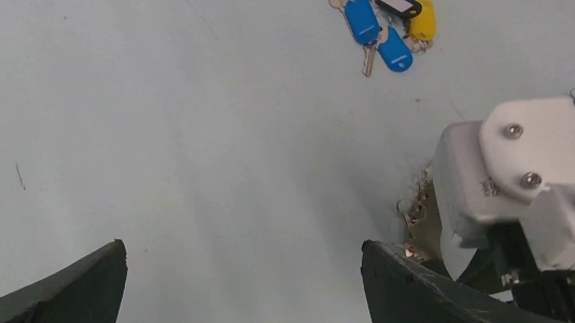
end effector approach offset of the black-rimmed key tag at x=392, y=0:
298 millimetres
the black-rimmed key tag at x=392, y=0 lateral side relative to the gripper:
right
